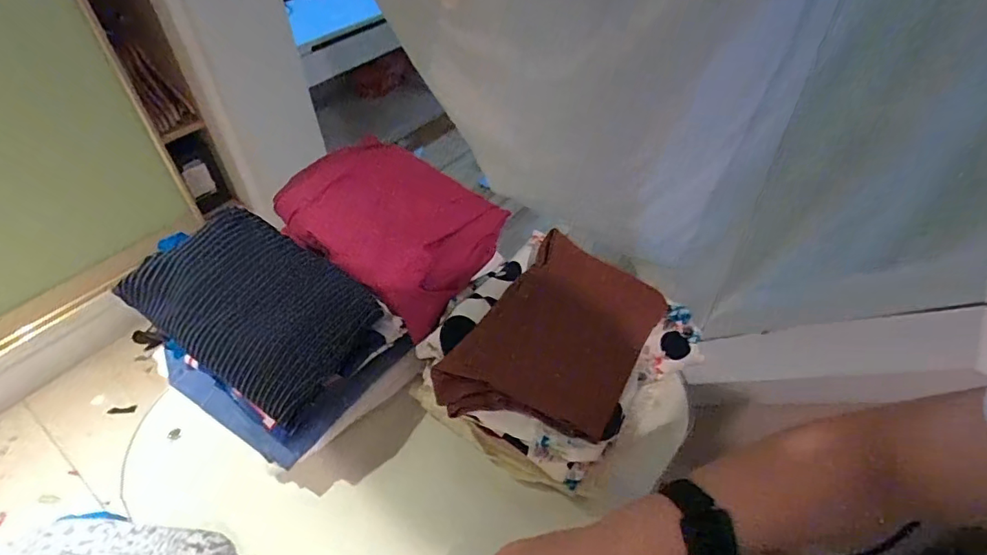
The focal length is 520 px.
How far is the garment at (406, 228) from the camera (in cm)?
63.8
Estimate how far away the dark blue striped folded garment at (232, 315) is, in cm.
55.4
